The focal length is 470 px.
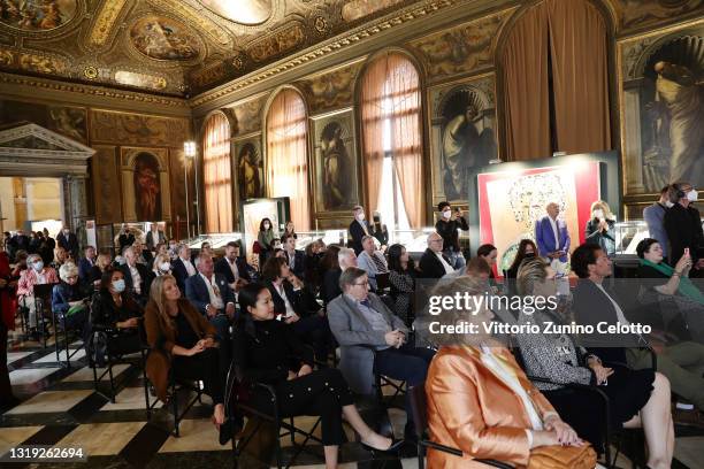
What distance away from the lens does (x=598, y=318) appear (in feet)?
10.3

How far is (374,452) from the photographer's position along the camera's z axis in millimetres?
3236

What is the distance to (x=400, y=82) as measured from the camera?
11.8 metres

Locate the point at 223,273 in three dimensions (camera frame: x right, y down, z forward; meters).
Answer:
(-1.84, 0.55, 6.80)

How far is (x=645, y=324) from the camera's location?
3670 mm

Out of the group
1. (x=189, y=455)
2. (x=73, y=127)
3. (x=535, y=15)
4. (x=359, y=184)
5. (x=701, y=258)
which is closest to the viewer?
(x=189, y=455)

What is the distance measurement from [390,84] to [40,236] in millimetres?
11120

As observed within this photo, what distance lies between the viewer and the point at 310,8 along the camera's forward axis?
1324 centimetres

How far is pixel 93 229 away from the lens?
46.4 ft

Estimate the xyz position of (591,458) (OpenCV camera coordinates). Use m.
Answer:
(1.04, 0.97, 2.05)

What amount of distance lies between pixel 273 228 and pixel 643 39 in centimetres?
988

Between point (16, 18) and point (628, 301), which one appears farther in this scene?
point (16, 18)

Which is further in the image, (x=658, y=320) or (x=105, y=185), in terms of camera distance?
(x=105, y=185)

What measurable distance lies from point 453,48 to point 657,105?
4.35 meters

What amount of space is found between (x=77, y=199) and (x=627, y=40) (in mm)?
15909

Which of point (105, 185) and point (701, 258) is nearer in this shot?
point (701, 258)

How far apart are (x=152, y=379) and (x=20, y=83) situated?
1511 centimetres

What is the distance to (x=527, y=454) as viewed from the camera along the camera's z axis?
1.91 metres

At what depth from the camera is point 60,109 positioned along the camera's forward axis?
610 inches

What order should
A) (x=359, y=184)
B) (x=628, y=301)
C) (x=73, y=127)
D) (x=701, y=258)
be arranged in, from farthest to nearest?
1. (x=73, y=127)
2. (x=359, y=184)
3. (x=701, y=258)
4. (x=628, y=301)

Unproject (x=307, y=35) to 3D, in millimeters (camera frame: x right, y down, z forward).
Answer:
(-1288, -5805, 13805)

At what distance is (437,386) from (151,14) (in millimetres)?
16499

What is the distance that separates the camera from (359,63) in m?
12.6
